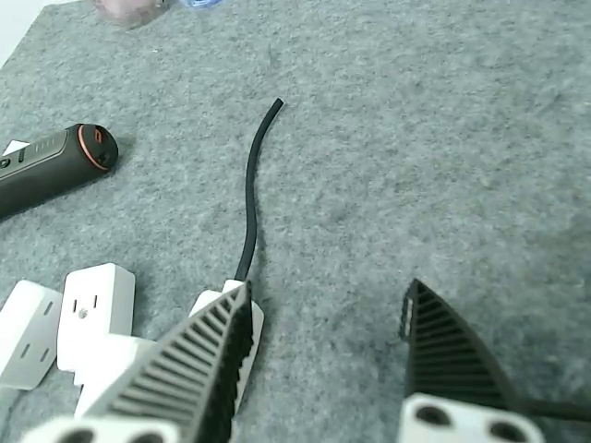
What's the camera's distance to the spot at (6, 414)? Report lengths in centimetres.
21.2 cm
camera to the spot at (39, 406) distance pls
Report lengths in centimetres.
20.9 cm
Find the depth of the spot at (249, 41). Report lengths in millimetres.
320 mm
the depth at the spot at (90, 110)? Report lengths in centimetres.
33.9 cm
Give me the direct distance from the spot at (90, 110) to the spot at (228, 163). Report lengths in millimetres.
159 mm
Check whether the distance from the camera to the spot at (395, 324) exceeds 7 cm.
yes
